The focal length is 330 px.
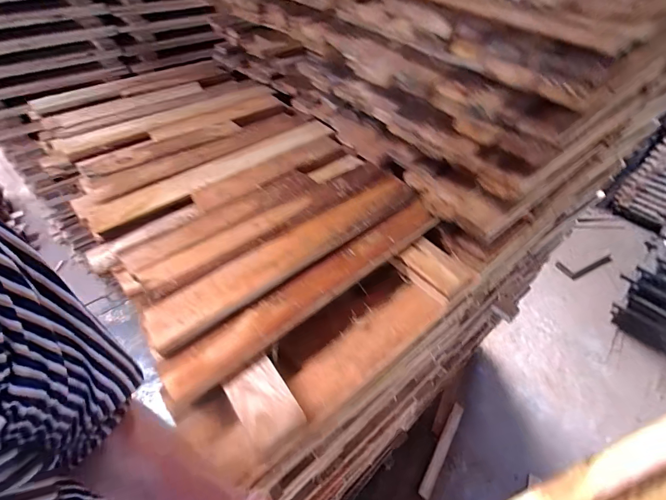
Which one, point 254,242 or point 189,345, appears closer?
point 189,345

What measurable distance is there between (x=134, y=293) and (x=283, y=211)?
0.255 metres

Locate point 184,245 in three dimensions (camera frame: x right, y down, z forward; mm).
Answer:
(-222, -7, 495)

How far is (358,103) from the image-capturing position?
0.667m

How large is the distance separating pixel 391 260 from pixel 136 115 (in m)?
0.697

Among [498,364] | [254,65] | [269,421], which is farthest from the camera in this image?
[498,364]

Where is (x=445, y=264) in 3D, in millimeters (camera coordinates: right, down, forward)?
(189, 25, 553)

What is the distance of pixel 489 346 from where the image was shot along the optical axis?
2239mm

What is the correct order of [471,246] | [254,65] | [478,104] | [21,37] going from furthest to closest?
[21,37], [254,65], [471,246], [478,104]

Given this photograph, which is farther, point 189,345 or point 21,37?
point 21,37

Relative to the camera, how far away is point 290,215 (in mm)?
549

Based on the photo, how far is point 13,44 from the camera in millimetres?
1121

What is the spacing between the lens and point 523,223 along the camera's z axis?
0.612 m

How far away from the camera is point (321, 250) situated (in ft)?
1.720

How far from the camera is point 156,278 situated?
452 millimetres

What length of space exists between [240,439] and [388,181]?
480 mm

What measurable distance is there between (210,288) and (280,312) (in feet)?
0.327

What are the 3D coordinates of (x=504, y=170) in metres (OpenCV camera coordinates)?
(0.245, -0.114, 0.473)

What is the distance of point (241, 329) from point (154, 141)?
513 mm

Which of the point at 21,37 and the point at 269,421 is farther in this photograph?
the point at 21,37

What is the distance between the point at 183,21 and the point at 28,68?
558mm

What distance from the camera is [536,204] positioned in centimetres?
59.3

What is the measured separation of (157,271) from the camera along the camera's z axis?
1.512 feet
